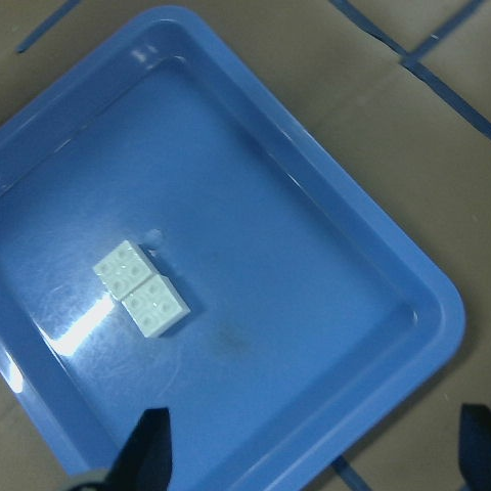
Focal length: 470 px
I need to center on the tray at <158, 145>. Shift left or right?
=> left
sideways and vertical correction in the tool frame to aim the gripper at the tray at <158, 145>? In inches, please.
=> left 4.2 / up 4.6
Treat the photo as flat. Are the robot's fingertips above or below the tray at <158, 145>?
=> below
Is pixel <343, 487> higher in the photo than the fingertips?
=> no
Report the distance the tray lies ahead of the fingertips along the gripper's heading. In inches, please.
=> 8.7
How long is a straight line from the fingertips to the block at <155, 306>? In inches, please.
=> 7.6
